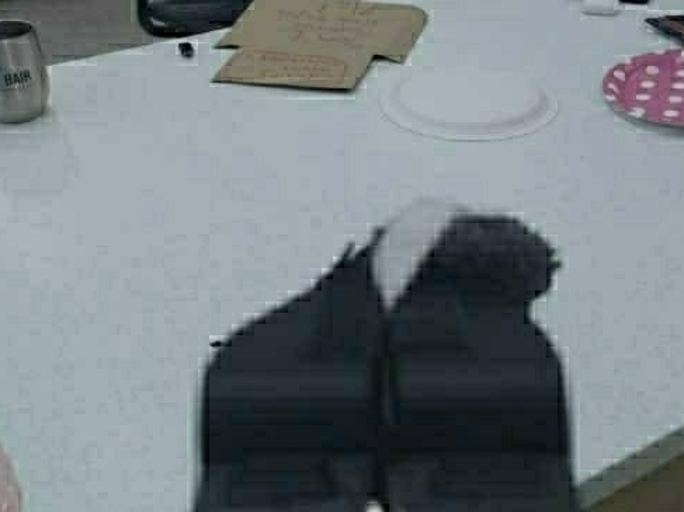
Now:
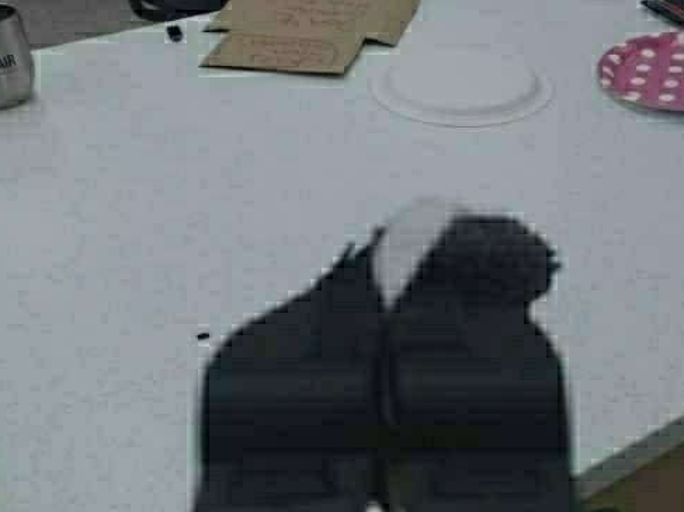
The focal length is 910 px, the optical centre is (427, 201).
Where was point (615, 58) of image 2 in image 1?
[620, 75]
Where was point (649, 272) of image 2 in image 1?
[652, 284]
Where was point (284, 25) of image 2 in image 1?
[294, 42]
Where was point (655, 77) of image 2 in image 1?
[659, 94]
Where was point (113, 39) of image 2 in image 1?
[125, 55]
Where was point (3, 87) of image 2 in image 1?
[17, 99]
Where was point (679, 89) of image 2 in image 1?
[682, 105]
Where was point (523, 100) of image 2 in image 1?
[528, 115]
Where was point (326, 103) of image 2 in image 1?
[335, 117]
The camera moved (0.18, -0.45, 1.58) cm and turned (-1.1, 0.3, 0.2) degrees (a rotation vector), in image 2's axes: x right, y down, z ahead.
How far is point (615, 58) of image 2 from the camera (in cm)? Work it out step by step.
In image 1: (620, 75)
Lens distortion: small
Corrected for the turn = (620, 75) rotated by (1.1, -0.3, -0.2) degrees = (615, 57)
Parallax in y = 57 - 58 = -1 px, too small to triangulate
Depth by eye ≈ 110.5 cm
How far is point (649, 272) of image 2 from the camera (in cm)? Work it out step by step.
In image 1: (652, 284)
Lens distortion: small
Corrected for the turn = (652, 284) rotated by (1.1, -0.3, -0.2) degrees = (647, 266)
Parallax in y = 266 - 272 = -6 px, too small to triangulate
Depth by eye ≈ 76.9 cm
